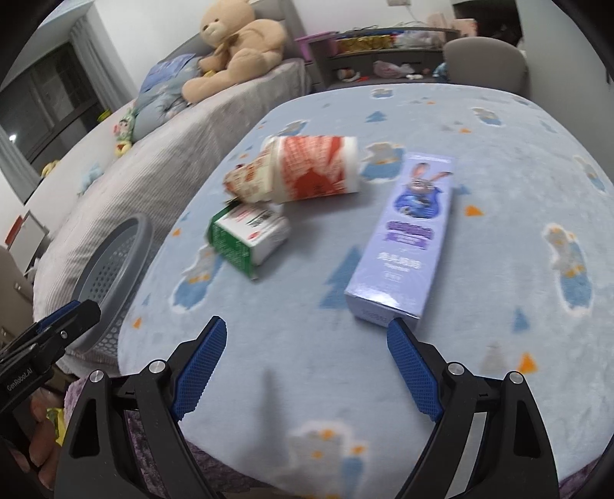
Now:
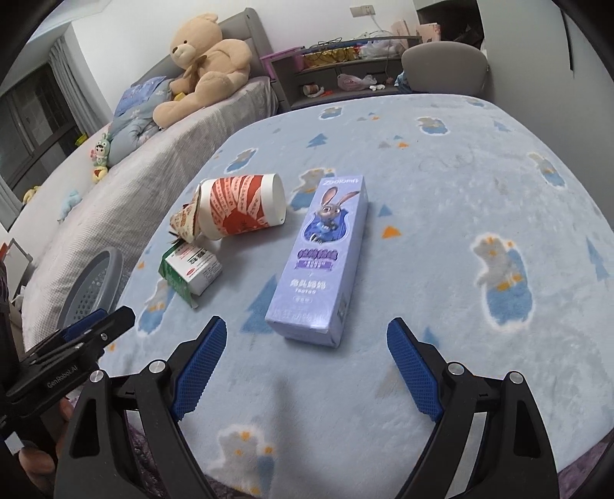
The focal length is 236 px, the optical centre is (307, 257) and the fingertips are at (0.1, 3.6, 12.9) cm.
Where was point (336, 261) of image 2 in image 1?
[431, 240]
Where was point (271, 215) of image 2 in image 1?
[352, 180]
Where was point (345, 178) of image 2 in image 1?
[435, 156]
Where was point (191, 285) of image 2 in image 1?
[254, 250]
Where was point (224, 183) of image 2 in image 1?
[297, 140]
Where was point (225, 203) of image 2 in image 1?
[300, 160]
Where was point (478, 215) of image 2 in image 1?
[543, 205]
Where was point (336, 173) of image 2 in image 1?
[406, 149]
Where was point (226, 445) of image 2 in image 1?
[299, 447]
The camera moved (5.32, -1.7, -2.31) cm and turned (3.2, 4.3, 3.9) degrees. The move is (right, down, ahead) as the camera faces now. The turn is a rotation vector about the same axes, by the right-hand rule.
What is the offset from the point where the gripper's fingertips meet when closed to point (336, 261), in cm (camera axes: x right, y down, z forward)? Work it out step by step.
Match in image 1: (431, 240)
Lens distortion: too large to triangulate
Estimated depth ≈ 15.6 cm
Right of the camera = (x - centre x) * depth / focal length = (336 - 307) * 15.6 / 236 = 1.9 cm
Down from the camera = (y - centre y) * depth / focal length = (261 - 257) * 15.6 / 236 = 0.3 cm
Offset = (right, down, depth) - fingertips = (1.9, 0.3, 15.6) - (0.1, 3.6, 12.9) = (1.8, -3.3, 2.7) cm
Between the fingers? no
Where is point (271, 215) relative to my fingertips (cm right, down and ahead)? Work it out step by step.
Match in image 1: (352, 180)
Lens distortion: small
With the camera's turn undone = (352, 180) rotated by (-3.2, -4.3, -3.9) degrees = (329, 193)
Disparity in x = 329 - 271 = 58 px
Pixels from centre = 329 - 307 = 22 px
Depth = (focal length * move right - pixels from centre * move ahead) / disparity = (236 * 5.32 - 22 * (-2.31)) / 58 = (1255.52 - (-50.82)) / 58 = 1306.34 / 58 = 22.5 cm
Right of the camera = (x - centre x) * depth / focal length = (271 - 307) * 22.5 / 236 = -3.4 cm
Down from the camera = (y - centre y) * depth / focal length = (215 - 257) * 22.5 / 236 = -4.0 cm
Offset = (right, down, depth) - fingertips = (-3.4, -4.0, 22.5) - (0.1, 3.6, 12.9) = (-3.5, -7.6, 9.6) cm
Between the fingers? no
